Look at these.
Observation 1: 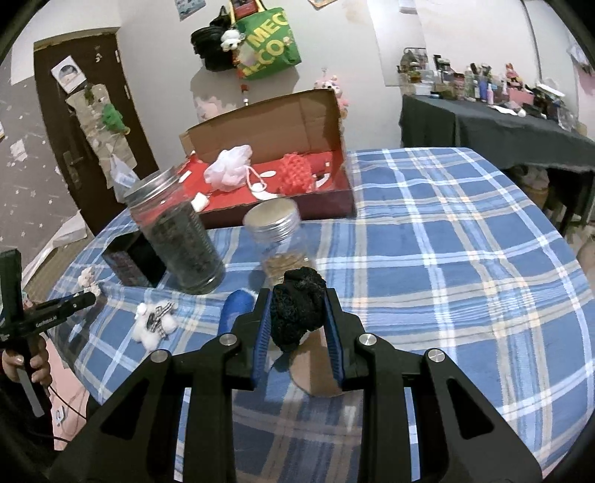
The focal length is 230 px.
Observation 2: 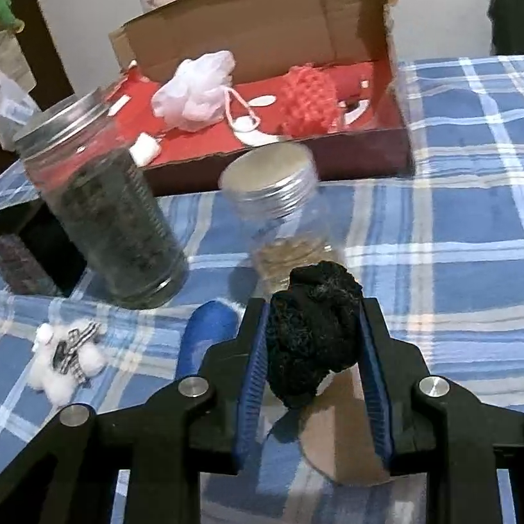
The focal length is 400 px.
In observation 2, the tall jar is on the left.
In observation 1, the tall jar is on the left.
